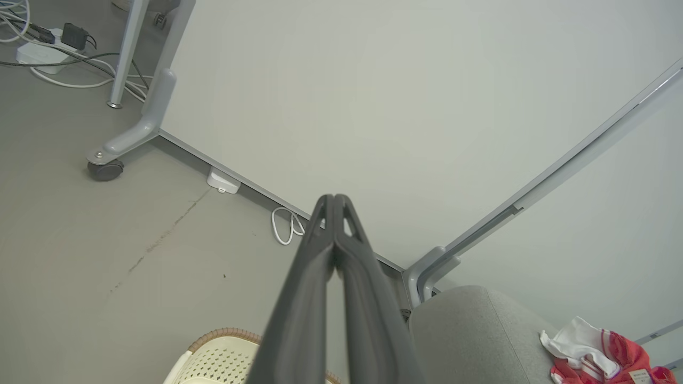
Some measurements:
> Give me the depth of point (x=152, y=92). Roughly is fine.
About 0.65 meters.
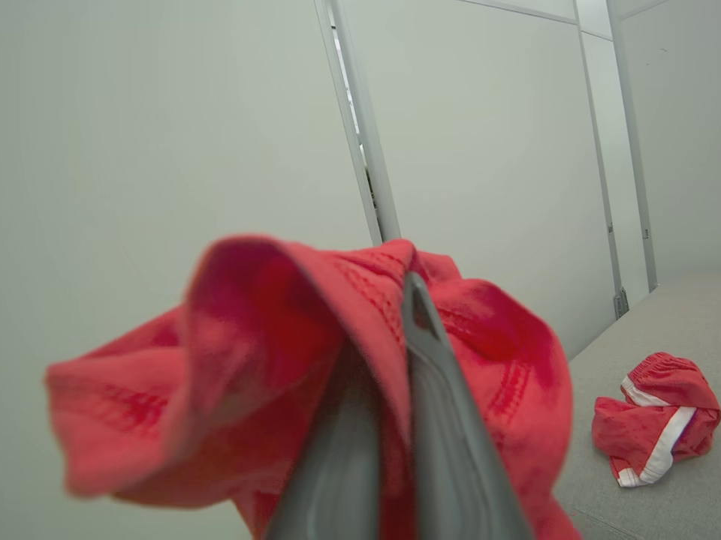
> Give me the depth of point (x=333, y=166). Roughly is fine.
About 0.71 meters.
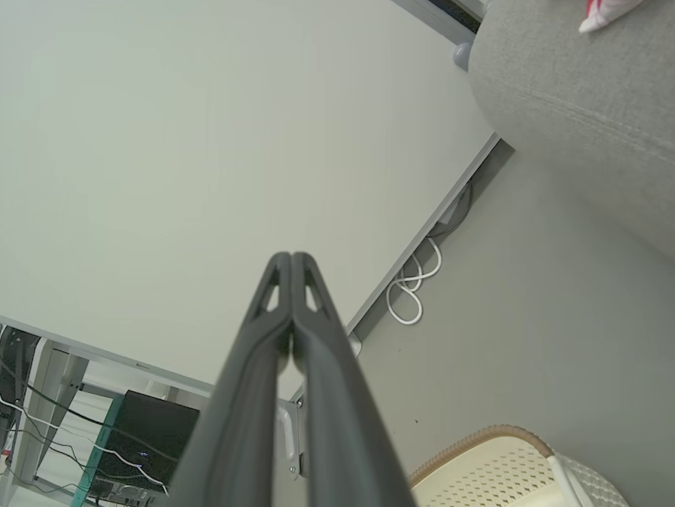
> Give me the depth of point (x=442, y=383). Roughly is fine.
About 0.73 meters.
